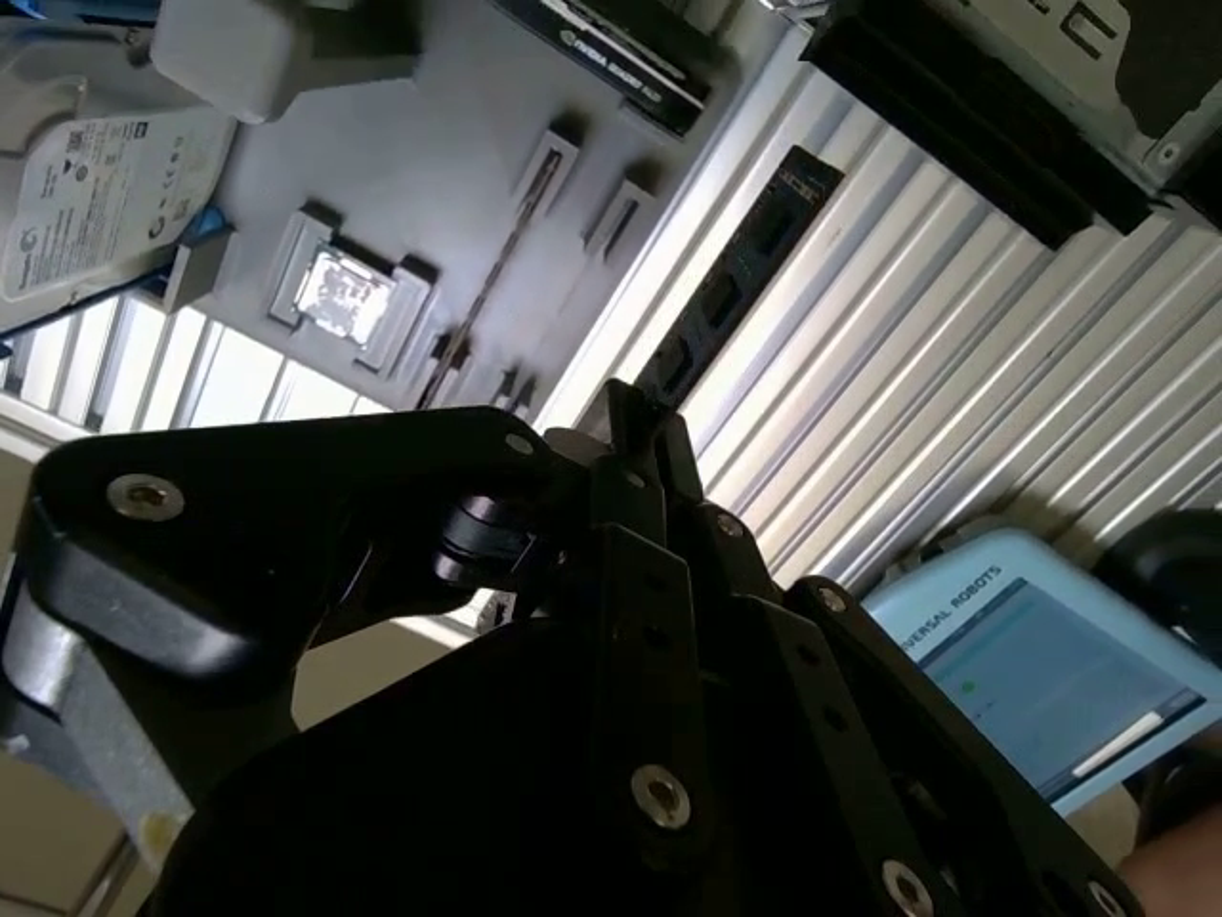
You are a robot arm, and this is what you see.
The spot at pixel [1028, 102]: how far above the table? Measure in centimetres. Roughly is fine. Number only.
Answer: 15
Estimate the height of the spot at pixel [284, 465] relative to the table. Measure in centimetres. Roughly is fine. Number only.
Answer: 27
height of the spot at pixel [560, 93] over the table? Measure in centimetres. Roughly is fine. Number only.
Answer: 0
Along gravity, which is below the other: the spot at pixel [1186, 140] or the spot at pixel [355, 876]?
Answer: spot at pixel [1186, 140]
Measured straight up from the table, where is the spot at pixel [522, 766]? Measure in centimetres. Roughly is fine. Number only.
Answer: 29
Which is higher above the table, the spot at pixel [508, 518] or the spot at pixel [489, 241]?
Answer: spot at pixel [508, 518]
